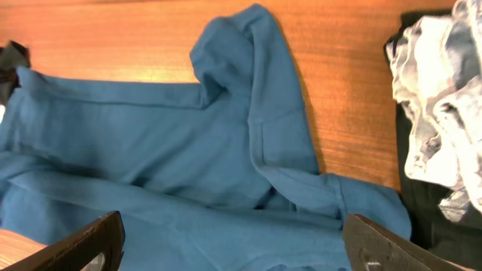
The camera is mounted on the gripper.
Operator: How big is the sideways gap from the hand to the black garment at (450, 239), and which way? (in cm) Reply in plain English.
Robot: The lateral offset of the black garment at (450, 239) from the gripper fingertips is 19.5cm to the right.
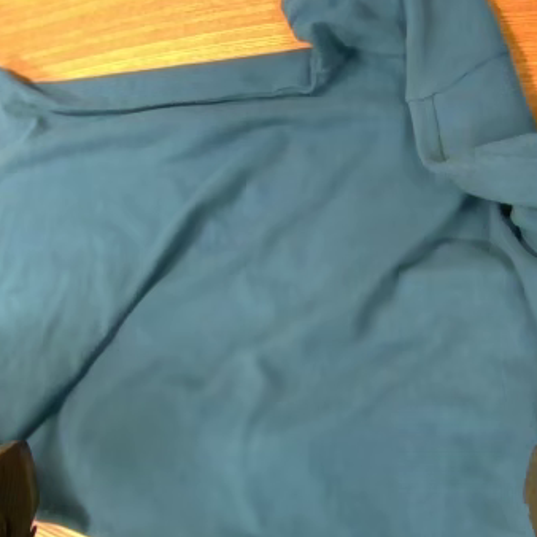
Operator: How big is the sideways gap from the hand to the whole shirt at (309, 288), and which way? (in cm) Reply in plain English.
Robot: The lateral offset of the whole shirt at (309, 288) from the gripper fingertips is 1.1cm to the right.
